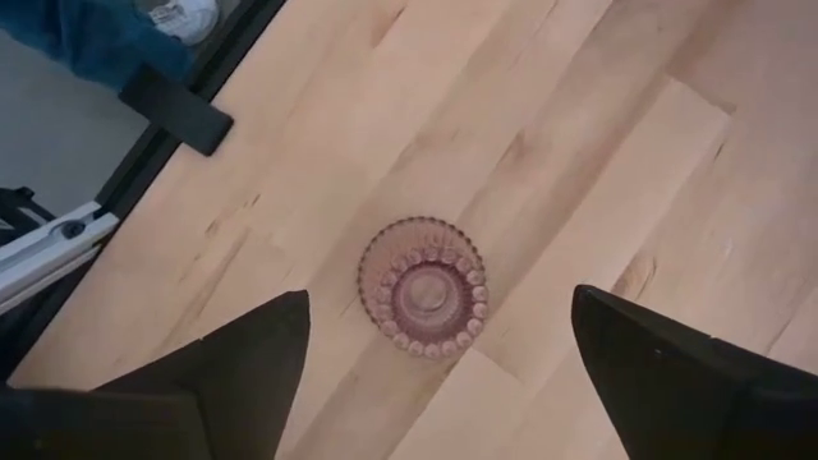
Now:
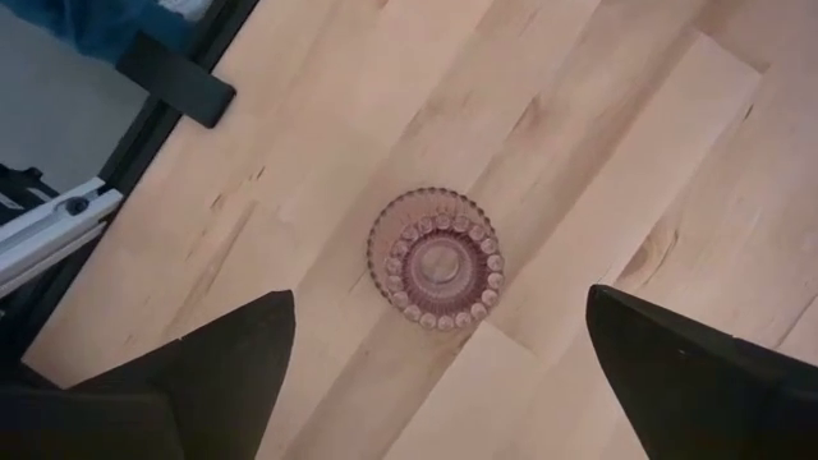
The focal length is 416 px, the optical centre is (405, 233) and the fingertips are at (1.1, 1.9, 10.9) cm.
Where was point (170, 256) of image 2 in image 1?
[163, 279]
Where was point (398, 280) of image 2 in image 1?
[387, 309]
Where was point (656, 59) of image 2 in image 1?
[632, 100]
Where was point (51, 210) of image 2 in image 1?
[47, 233]
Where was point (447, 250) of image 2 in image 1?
[435, 280]
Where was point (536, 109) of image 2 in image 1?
[520, 144]
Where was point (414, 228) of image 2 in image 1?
[403, 259]
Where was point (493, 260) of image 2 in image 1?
[478, 291]
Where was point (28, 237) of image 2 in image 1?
[22, 260]
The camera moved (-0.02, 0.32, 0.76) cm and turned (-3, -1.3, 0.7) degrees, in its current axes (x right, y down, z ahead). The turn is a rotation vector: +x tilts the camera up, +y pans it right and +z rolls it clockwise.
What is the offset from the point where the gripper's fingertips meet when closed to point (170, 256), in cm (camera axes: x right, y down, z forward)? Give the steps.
In image 1: (163, 279)
Lens distortion: small
Corrected for the turn = (163, 279) rotated by (3, 1.3, -0.7) degrees = (177, 259)
Parallax in x = 177 - 170 = 7 px, too small to triangulate
Depth by eye ≈ 22.5 cm
Right of the camera = (x - centre x) · depth / focal length = (170 - 405) · 22.5 / 416 = -12.7 cm
Down from the camera = (y - centre y) · depth / focal length = (256 - 233) · 22.5 / 416 = 1.2 cm
Offset = (right, down, depth) - fingertips = (-12.7, 1.2, 22.5) - (1.1, 1.9, 10.9) = (-13.8, -0.7, 11.6) cm
Would the fingertips close on that exact spot? no
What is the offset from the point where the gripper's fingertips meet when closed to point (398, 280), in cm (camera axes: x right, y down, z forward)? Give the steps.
In image 1: (387, 309)
Lens distortion: small
Corrected for the turn = (387, 309) rotated by (3, 1.3, -0.7) degrees = (397, 287)
Parallax in y = 287 - 280 = 7 px, too small to triangulate
Depth by eye ≈ 13.7 cm
Right of the camera = (x - centre x) · depth / focal length = (398 - 405) · 13.7 / 416 = -0.2 cm
Down from the camera = (y - centre y) · depth / focal length = (280 - 233) · 13.7 / 416 = 1.5 cm
Offset = (right, down, depth) - fingertips = (-0.2, 1.5, 13.7) - (1.1, 1.9, 10.9) = (-1.3, -0.4, 2.8) cm
Would the fingertips close on that exact spot? no
